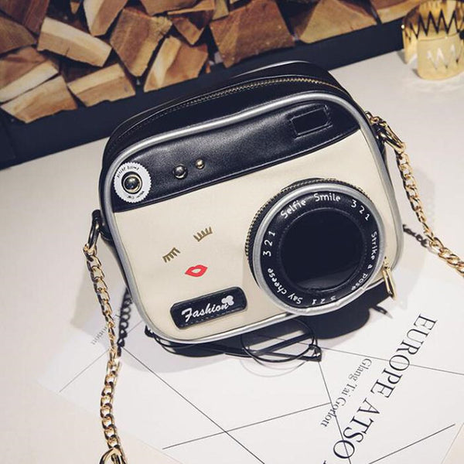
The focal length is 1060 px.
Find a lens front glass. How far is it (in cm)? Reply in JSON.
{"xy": [322, 250], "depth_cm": 73.1}
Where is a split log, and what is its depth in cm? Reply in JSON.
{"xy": [72, 42], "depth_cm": 102.8}
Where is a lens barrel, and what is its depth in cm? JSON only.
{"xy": [315, 246], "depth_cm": 73.0}
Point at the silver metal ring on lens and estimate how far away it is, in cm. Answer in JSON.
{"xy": [278, 208], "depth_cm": 70.2}
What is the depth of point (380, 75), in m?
1.074
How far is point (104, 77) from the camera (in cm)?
105.9
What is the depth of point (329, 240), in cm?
72.8
